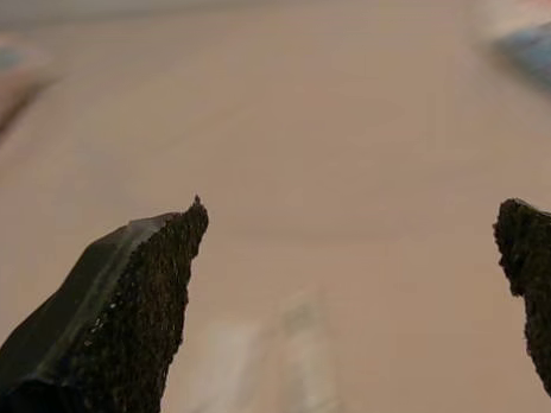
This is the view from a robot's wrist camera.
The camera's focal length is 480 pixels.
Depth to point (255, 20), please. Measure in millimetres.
The camera is 913 millimetres from point (255, 20).
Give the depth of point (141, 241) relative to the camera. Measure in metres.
The camera is 0.081 metres from point (141, 241).
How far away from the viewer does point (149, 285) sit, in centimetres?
Approximately 8.0 centimetres.
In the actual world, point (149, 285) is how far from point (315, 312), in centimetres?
Around 37.2 centimetres, point to point.
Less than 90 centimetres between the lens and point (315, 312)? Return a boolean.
True
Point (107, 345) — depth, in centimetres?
Maybe 6.7 centimetres.
